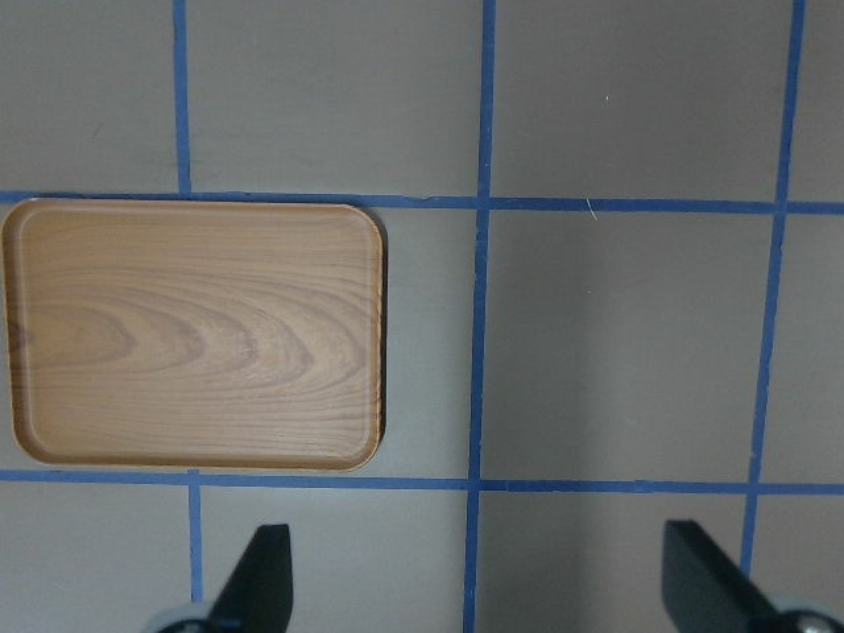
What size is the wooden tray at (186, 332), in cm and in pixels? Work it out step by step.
Actual size ≈ 31.2 cm
Edge pixels: (10, 330), (382, 338)
Size in the image = √((382 - 10)² + (338 - 330)²) = 372 px
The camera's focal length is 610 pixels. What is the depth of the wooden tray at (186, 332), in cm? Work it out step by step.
Depth = focal length · actual size / size in the image = 610 · 31.2 / 372 = 51.2 cm
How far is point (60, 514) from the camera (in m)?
0.54
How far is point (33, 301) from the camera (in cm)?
50.9
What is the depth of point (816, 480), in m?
0.53
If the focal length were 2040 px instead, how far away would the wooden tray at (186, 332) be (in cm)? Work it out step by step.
Depth = focal length · actual size / size in the image = 2040 · 31.2 / 372 = 171.1 cm
